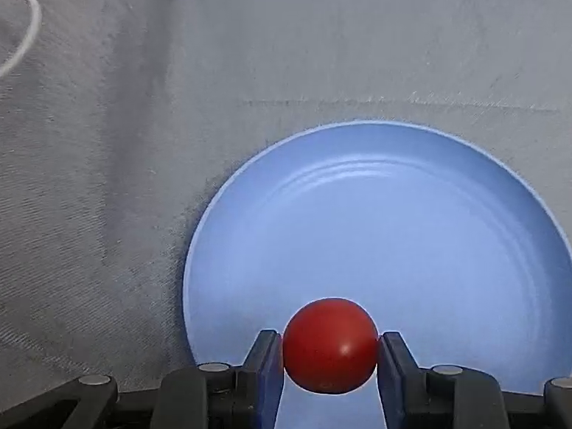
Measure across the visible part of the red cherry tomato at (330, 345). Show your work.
True span ≈ 2.7 cm
Endpoints: (330, 298), (330, 393)
Span in the image = 393 − 298 = 95 px
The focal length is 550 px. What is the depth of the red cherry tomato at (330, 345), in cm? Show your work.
Distance = focal length × true span ÷ span in the image = 550 × 2.7 ÷ 95 = 15.6 cm
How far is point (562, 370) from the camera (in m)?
0.246
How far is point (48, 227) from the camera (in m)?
0.212
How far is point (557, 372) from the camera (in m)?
0.248
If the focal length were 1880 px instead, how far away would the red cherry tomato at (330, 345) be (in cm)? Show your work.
Distance = focal length × true span ÷ span in the image = 1880 × 2.7 ÷ 95 = 53.4 cm
